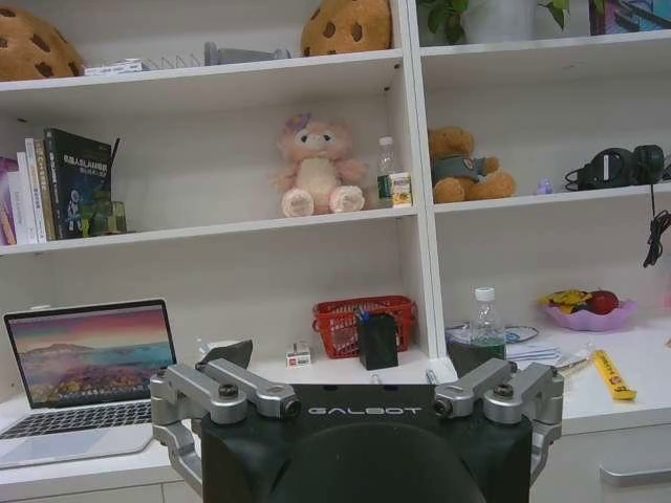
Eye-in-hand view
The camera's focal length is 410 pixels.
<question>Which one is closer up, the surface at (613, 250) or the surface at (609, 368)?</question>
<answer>the surface at (609, 368)</answer>
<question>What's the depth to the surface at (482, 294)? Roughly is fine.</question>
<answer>28 in</answer>
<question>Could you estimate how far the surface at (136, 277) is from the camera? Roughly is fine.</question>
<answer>45 in</answer>
